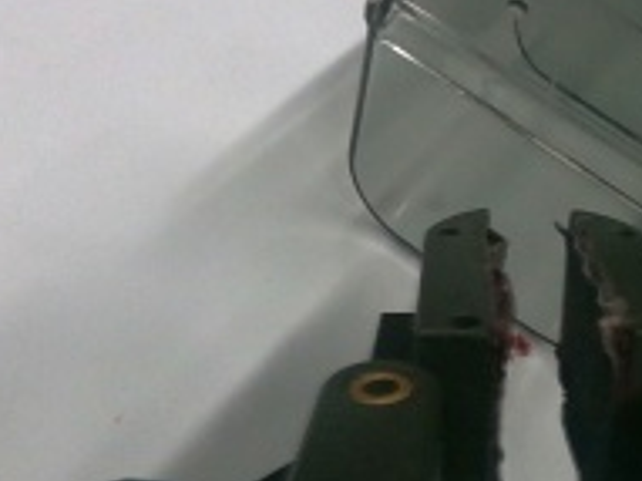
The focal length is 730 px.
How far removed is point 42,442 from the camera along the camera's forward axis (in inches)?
4.69

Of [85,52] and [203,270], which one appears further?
[85,52]

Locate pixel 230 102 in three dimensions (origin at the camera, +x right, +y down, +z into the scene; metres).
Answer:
(-0.018, -0.028, 0.157)

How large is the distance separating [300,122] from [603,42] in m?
0.08

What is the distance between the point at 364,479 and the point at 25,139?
11.1 centimetres

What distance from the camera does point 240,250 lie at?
13.9 cm

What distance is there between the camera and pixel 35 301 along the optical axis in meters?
0.13

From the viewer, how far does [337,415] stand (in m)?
0.07

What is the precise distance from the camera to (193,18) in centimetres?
16.9

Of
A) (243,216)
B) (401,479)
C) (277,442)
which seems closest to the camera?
(401,479)

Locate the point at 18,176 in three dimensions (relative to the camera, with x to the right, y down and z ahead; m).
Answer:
(-0.053, -0.011, 0.144)

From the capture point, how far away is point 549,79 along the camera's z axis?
0.17m

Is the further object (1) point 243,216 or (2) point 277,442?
(1) point 243,216

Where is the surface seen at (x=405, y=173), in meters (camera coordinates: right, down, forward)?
(0.016, -0.013, 0.140)

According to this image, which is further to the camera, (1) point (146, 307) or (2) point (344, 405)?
(1) point (146, 307)

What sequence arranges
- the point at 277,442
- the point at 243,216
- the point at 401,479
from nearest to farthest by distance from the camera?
the point at 401,479, the point at 277,442, the point at 243,216

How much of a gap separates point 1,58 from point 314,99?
61mm

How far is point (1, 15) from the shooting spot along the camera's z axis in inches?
6.44

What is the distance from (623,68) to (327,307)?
10.0 centimetres

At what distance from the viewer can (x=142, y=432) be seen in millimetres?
121

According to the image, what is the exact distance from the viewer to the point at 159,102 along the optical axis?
155 millimetres

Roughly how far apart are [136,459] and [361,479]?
0.219 feet

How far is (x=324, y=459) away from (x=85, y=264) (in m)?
0.08
